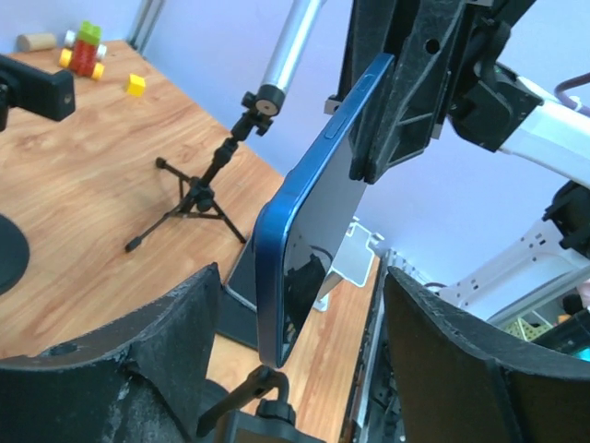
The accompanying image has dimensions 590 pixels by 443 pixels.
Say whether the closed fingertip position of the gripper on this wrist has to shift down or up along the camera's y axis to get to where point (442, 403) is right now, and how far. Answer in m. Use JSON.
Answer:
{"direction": "down", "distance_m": 0.021}

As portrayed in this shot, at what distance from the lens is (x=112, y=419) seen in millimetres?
65

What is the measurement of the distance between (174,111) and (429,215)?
570 millimetres

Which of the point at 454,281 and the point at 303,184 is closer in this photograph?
the point at 303,184

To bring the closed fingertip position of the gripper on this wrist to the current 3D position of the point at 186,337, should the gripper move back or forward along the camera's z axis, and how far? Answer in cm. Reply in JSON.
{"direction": "back", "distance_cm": 4.6}

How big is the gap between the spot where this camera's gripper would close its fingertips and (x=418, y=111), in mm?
137

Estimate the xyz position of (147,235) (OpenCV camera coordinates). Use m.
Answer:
(-0.198, 0.019, 0.542)

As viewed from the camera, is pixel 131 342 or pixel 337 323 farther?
pixel 337 323

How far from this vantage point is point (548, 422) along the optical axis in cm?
5.3

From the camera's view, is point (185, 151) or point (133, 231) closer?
point (133, 231)

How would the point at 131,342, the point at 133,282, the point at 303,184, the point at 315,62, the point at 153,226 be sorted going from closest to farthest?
the point at 131,342 < the point at 303,184 < the point at 133,282 < the point at 153,226 < the point at 315,62

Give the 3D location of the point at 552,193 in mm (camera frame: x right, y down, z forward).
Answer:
(506, -55, 765)

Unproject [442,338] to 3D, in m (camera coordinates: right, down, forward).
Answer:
(0.032, 0.026, 0.086)

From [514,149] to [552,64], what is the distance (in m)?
0.439

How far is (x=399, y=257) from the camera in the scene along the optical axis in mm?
932

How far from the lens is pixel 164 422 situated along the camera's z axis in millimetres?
88

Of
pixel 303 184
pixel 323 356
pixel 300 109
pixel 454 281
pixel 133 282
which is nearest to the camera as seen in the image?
pixel 303 184

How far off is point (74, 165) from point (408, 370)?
556 millimetres

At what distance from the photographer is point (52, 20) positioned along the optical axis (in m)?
0.647

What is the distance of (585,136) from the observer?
14.02 inches

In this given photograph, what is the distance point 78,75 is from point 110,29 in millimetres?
177

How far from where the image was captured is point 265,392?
0.330m

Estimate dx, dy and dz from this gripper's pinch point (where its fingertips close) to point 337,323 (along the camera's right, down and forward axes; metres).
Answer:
(0.068, 0.149, 0.507)

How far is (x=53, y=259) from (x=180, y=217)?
189 mm

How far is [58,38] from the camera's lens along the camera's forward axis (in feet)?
2.226

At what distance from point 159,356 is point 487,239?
34.99 inches

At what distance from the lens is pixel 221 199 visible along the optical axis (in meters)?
0.682
